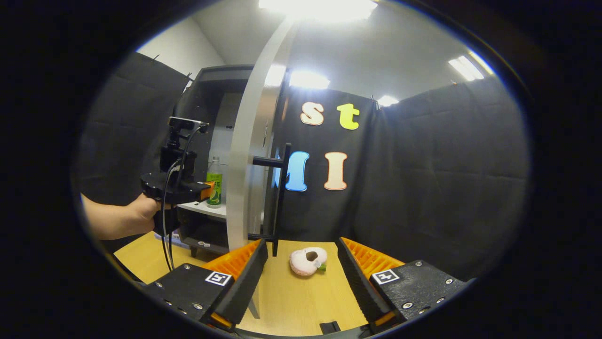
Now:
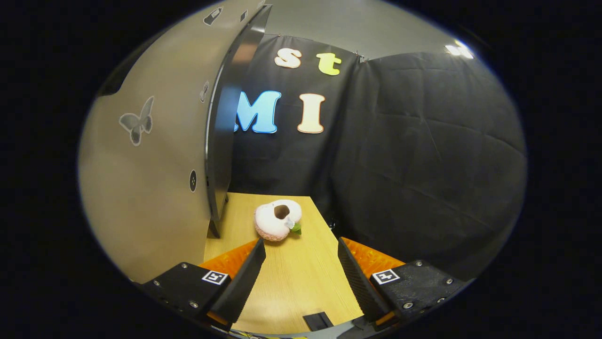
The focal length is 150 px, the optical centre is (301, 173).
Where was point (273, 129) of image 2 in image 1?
[304, 187]
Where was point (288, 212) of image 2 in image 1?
[316, 256]
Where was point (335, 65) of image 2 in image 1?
[354, 117]
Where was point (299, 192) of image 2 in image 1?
[326, 240]
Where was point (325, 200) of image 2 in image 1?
hidden
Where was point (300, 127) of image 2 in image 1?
[326, 185]
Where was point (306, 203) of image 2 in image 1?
[331, 248]
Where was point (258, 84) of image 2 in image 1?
[289, 144]
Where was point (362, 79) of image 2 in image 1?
[379, 130]
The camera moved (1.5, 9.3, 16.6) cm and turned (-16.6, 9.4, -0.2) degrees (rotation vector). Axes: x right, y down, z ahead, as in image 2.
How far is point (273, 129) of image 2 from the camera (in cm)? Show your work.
In image 1: (304, 187)
Lens distortion: too large to triangulate
Depth ≈ 79.9 cm
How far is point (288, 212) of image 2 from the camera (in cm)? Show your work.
In image 1: (316, 256)
Lens distortion: too large to triangulate
Depth ≈ 52.0 cm
